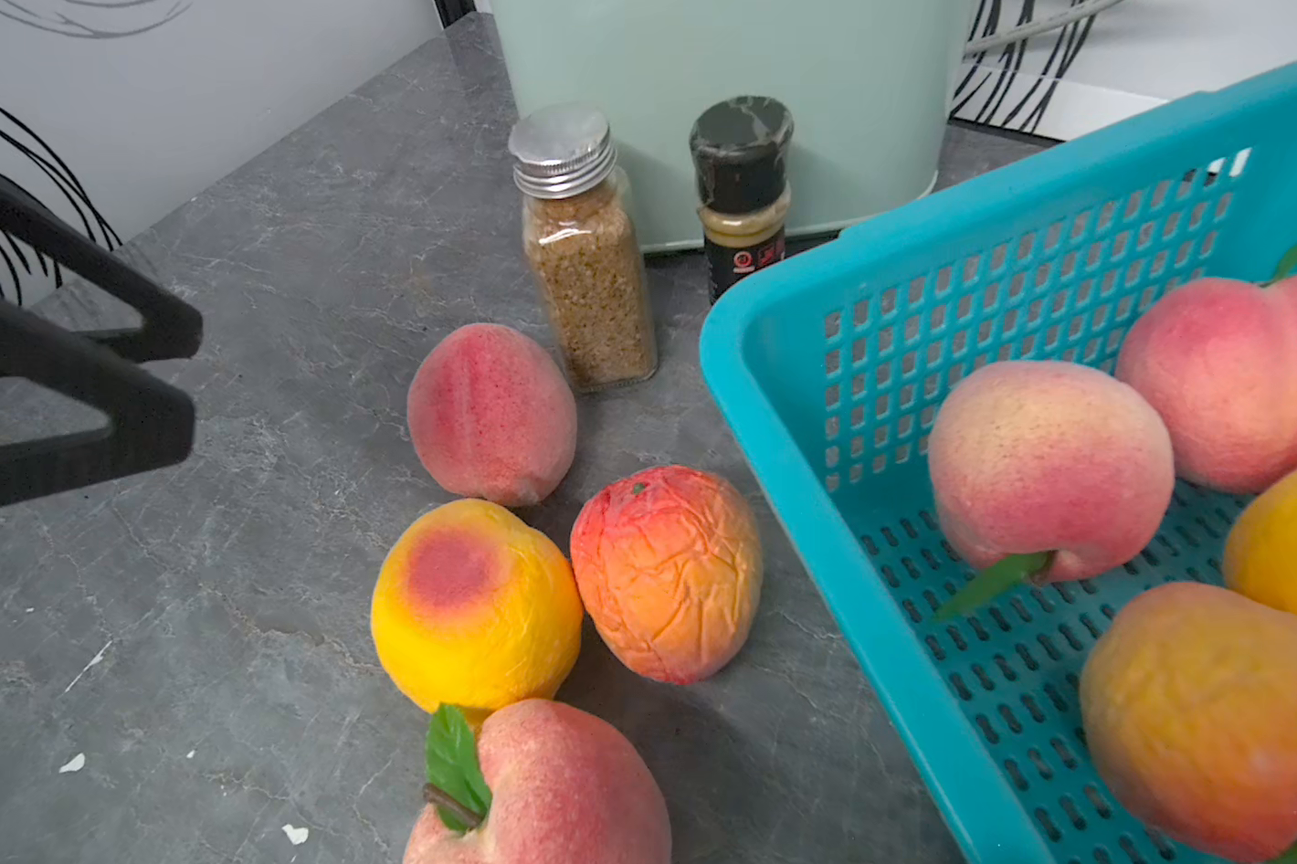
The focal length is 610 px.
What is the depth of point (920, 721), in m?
0.125
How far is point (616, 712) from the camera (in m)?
0.242
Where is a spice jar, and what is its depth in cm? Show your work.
Position in the image: (584, 254)
Edges: (526, 256), (636, 236)
Size in pixels = sqrt((636 - 526)**2 + (256 - 236)**2) = 112 px
Actual size ~ 4.8 cm
Distance = focal length * actual size / size in pixels = 610 * 4.8 / 112 = 26.1 cm
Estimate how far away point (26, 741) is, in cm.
27.5
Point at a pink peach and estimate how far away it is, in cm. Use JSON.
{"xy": [1047, 444], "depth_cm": 18.8}
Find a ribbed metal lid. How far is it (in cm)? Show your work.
Position in the image: (559, 143)
Edges: (514, 159), (612, 140)
Size in pixels = sqrt((612 - 514)**2 + (159 - 140)**2) = 100 px
Actual size ~ 3.9 cm
Distance = focal length * actual size / size in pixels = 610 * 3.9 / 100 = 23.8 cm
